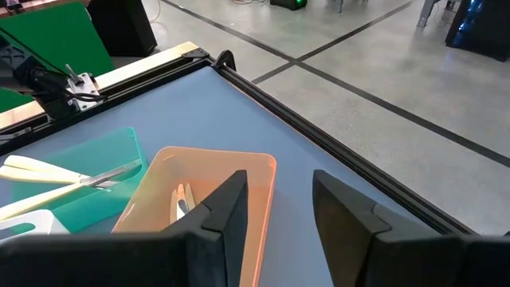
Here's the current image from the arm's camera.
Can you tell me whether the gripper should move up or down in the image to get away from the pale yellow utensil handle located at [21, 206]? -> up
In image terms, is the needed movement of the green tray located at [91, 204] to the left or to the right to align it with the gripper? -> right
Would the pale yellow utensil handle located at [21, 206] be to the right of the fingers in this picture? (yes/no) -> No.
